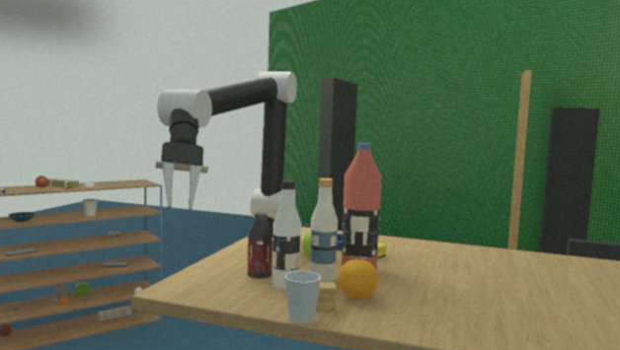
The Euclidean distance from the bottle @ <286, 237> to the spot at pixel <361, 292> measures 7.7 inches.
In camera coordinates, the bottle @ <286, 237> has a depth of 42.8 inches.
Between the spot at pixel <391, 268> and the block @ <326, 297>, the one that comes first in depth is the block @ <326, 297>.
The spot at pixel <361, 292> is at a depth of 40.4 inches.
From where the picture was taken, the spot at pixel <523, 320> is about 38.3 inches away.
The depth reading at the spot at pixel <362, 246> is 47.6 inches.
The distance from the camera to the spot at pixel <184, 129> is 42.0 inches.
